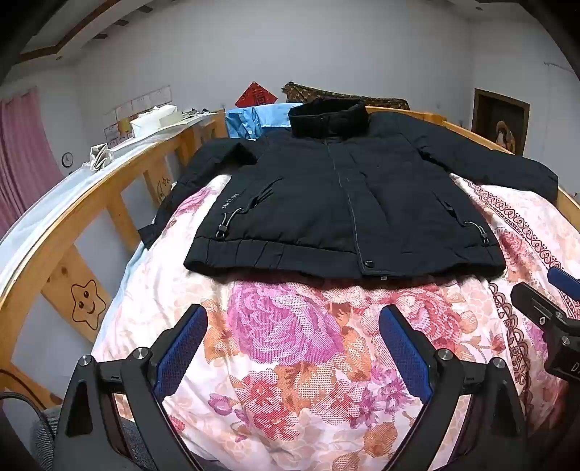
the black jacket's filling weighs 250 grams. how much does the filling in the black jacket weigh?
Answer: the filling in the black jacket weighs 250 grams.
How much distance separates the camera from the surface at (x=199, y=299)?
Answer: Its depth is about 22.5 centimetres.
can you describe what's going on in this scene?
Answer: a black zip-up jacket is spread out with its sleeves open on a pink floral cover, on what looks like a bed with wooden rails. black gripper fingers with blue pads reach in from the bottom and right edges. behind it are pale walls, a pinkish curtain on the left and a dark-framed picture or opening on the right.
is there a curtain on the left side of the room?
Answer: yes, a pinkish one
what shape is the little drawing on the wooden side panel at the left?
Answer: a star with a face
